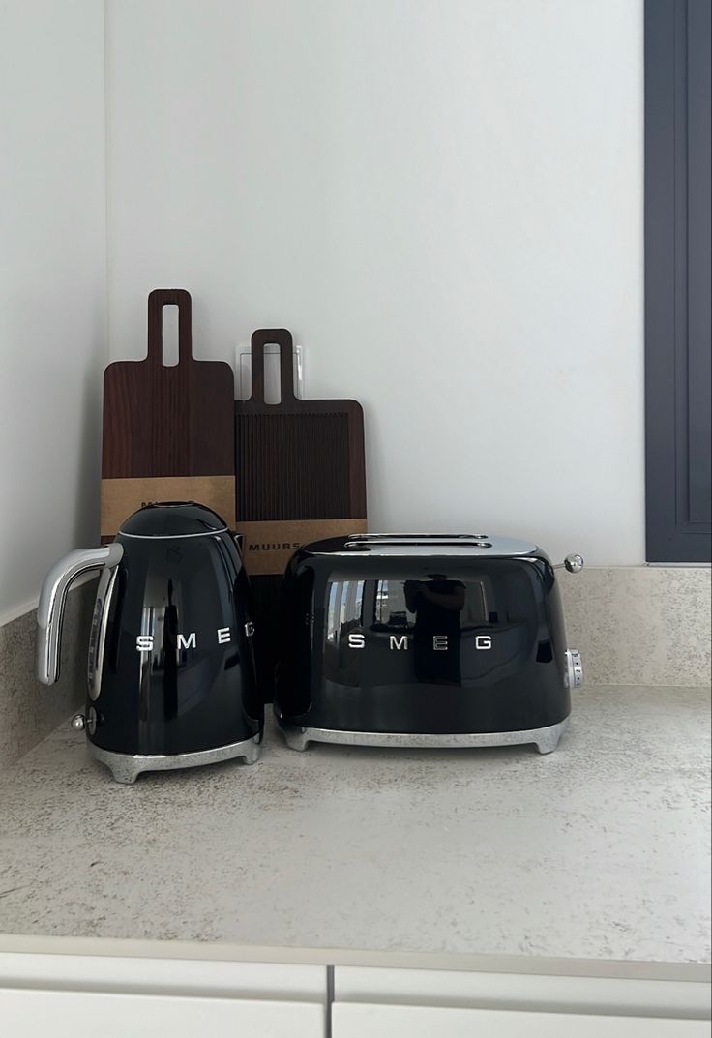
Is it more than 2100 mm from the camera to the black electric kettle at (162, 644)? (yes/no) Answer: No
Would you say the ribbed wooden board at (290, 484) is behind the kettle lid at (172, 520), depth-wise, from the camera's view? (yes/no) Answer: Yes
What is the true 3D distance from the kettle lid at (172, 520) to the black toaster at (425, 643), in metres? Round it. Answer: 0.27 m
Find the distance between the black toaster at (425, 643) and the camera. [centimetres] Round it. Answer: 124 cm
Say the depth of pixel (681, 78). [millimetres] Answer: 1470 mm
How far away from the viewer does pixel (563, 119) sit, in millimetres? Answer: 1476 mm
